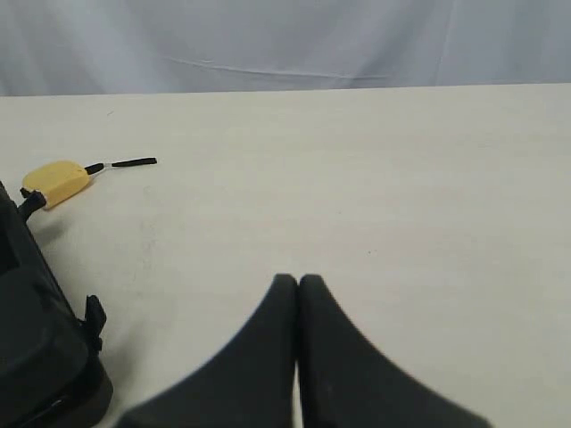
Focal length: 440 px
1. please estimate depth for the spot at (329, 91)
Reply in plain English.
Estimated at 68 centimetres.
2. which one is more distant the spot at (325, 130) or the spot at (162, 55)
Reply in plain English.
the spot at (162, 55)
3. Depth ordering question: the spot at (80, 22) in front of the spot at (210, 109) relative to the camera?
no
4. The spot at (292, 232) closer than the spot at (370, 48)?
yes
